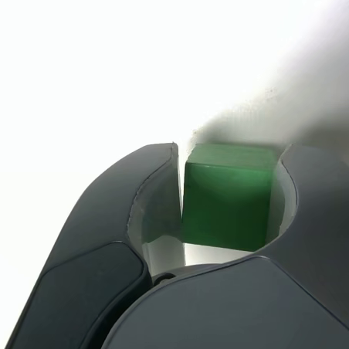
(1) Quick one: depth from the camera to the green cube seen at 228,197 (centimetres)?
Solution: I'd estimate 12.1 centimetres.
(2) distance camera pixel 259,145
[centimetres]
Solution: I'd estimate 17.8 centimetres.
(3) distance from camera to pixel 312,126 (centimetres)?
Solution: I'd estimate 17.0 centimetres.
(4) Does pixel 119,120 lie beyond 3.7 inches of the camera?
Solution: Yes
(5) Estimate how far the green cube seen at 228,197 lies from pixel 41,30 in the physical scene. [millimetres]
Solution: Somewhere around 152 millimetres.
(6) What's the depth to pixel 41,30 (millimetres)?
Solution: Depth: 180 millimetres.
